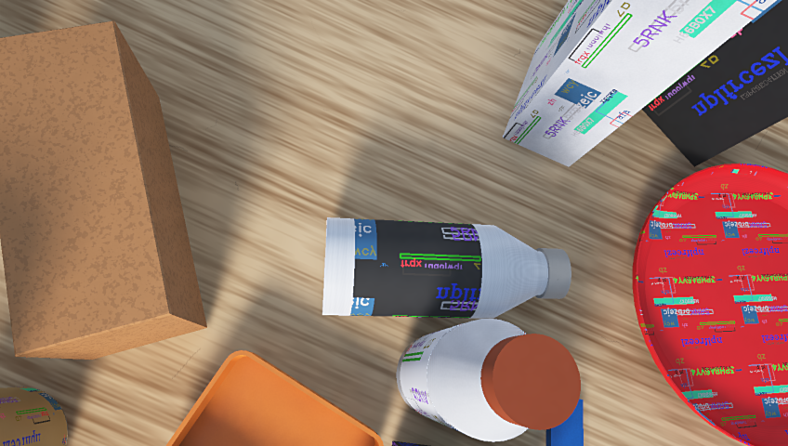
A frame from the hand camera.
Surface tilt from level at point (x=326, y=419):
0 degrees
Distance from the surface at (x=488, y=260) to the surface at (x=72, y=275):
20 cm
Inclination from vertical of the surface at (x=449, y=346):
19 degrees
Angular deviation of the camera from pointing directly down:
18 degrees
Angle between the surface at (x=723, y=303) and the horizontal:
0 degrees
